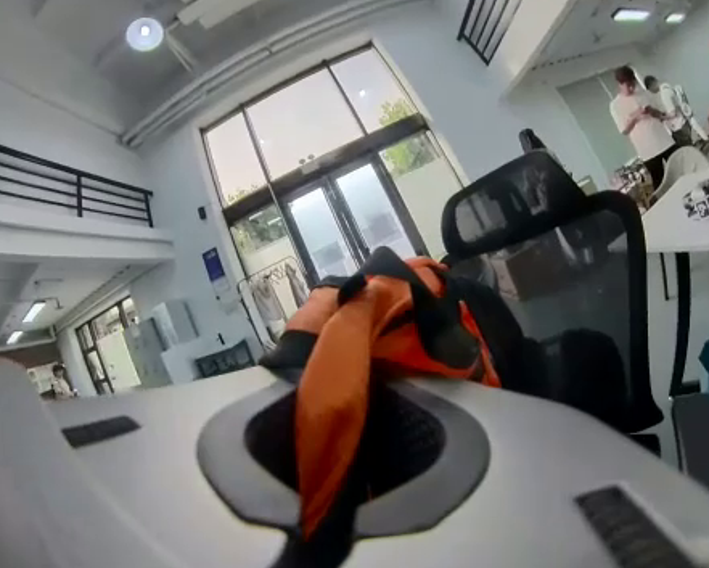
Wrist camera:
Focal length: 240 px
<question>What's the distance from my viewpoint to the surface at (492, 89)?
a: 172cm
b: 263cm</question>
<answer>b</answer>
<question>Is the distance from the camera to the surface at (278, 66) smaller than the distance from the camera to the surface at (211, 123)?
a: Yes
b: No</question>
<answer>a</answer>
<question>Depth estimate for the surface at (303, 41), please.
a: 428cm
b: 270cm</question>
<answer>b</answer>
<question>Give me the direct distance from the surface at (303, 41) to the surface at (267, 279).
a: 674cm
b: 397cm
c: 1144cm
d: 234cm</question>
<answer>b</answer>
